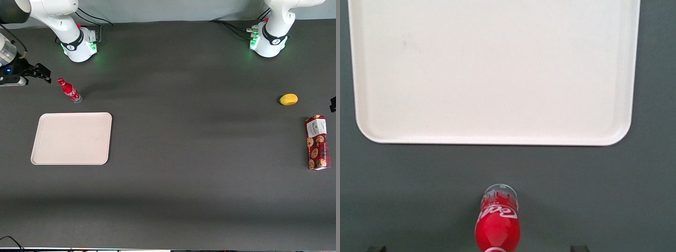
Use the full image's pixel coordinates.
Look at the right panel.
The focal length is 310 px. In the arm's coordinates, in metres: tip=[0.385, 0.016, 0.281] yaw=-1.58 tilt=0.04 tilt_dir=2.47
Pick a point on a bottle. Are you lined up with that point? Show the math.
Bottle: at (497, 236)
Where the gripper would land: (494, 149)
Error right in the picture ≈ 0.008 m
Error up in the picture ≈ -0.064 m
Picture right, in the arm's axes = (cos(yaw), sin(yaw)) = (cos(-1.58), sin(-1.58)) = (-0.009, -1.000)
Picture up, in the arm's axes = (-sin(yaw), cos(yaw)) = (1.000, -0.009)
Move = error right × picture right + error up × picture up = 0.008 × (-0.009, -1.000) + (-0.064) × (1.000, -0.009) = (-0.064, -0.007) m
New position = tip + move = (0.385, 0.016) + (-0.064, -0.007) = (0.321, 0.009) m
Distance to move = √((-0.064)² + (-0.007)²) = 0.064 m
Lined up (within 0.02 m)? 0.064 ≥ 0.02, so no
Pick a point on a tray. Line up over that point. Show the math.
Tray: at (492, 46)
Where the gripper would land: (494, 149)
Error right in the picture ≈ 0.002 m
Error up in the picture ≈ 0.140 m
Picture right, in the arm's axes = (cos(yaw), sin(yaw)) = (cos(-1.58), sin(-1.58)) = (-0.009, -1.000)
Picture up, in the arm's axes = (-sin(yaw), cos(yaw)) = (1.000, -0.009)
Move = error right × picture right + error up × picture up = 0.002 × (-0.009, -1.000) + 0.140 × (1.000, -0.009) = (0.140, -0.003) m
New position = tip + move = (0.385, 0.016) + (0.140, -0.003) = (0.525, 0.013) m
Distance to move = √(0.140² + (-0.003)²) = 0.140 m
Lined up already (within 0.02 m)? 0.140 ≥ 0.02, so no
